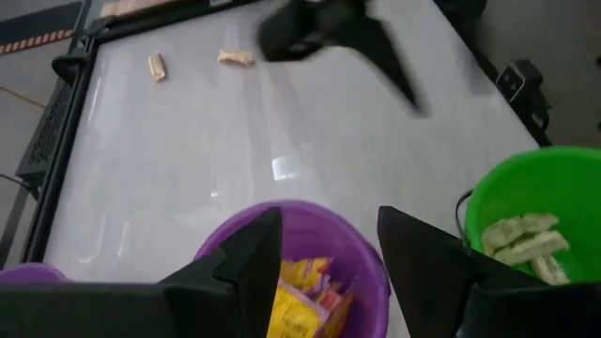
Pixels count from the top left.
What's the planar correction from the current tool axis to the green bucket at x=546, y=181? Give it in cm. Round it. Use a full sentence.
In gripper coordinates, pointing the fingers straight at the green bucket at x=546, y=181 calls for a shift of 21 cm to the right and 4 cm down.
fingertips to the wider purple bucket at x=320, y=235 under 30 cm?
Yes.
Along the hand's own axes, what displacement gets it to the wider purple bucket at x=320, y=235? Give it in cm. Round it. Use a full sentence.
Using the gripper's own axes, the move from the fingertips to the wider purple bucket at x=320, y=235 is 1 cm to the right, 10 cm down and 16 cm forward.
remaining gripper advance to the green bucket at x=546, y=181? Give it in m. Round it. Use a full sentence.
Measured along the approach axis, the fingertips are short of the green bucket at x=546, y=181 by 0.15 m.
